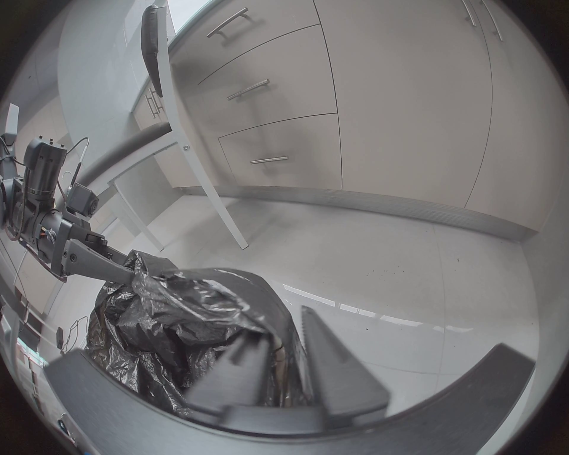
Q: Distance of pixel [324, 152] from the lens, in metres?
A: Pixel [324, 152] sits about 0.395 m away.
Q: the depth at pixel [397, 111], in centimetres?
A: It's about 23.7 cm away.
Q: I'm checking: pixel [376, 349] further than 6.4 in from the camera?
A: yes
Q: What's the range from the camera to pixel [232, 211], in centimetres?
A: Close to 74.2 cm.
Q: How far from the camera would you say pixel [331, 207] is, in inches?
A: Pixel [331, 207] sits about 23.0 in away.
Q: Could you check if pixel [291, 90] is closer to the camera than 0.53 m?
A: yes
